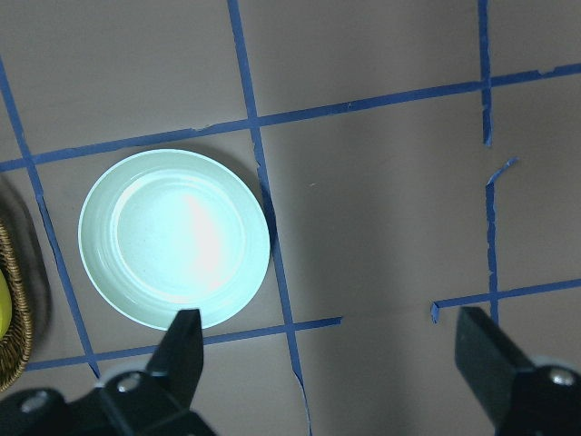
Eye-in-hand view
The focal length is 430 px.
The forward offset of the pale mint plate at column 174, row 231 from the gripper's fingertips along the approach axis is 0.293 m.
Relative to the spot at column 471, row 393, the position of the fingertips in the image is higher.
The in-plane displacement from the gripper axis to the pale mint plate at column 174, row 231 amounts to 0.150 m left and 0.039 m down.
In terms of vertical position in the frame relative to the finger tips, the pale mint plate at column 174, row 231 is further up.
